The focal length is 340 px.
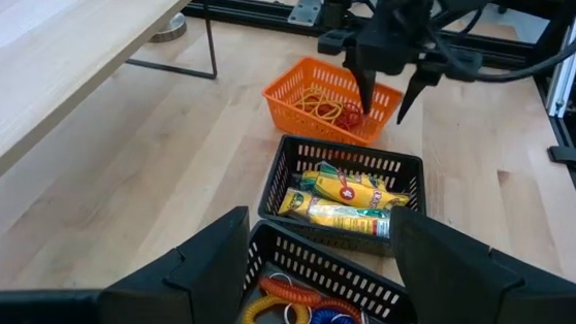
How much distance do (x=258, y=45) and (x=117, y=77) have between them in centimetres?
24.4

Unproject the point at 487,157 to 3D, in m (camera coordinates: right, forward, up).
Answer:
(0.264, 0.439, 0.006)

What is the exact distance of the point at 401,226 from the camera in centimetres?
9.8

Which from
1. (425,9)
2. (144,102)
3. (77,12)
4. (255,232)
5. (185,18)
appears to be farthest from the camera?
(185,18)

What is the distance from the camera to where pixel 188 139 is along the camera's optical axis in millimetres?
443

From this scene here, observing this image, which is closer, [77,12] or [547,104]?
[77,12]

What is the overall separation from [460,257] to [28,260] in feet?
1.30

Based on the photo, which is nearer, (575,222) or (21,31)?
(21,31)

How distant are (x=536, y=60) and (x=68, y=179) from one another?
0.73 m

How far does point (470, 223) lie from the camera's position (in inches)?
14.63

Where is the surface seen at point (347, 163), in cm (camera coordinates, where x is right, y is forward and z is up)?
(6.8, 38.2, -0.2)

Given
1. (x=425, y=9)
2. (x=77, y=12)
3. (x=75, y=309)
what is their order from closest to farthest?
(x=75, y=309) → (x=425, y=9) → (x=77, y=12)

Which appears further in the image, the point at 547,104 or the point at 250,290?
the point at 547,104

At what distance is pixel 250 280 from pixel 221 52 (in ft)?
1.38

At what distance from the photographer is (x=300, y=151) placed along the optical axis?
0.39m

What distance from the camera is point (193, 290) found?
0.06m

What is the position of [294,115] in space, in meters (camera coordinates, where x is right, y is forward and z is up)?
(0.008, 0.410, 0.058)

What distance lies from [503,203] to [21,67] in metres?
0.52

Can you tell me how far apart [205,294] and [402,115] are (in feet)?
1.27

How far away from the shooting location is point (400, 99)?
427mm

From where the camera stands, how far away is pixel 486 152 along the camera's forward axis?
1.459 feet

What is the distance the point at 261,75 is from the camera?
0.54 meters

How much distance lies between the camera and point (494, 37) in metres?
0.61
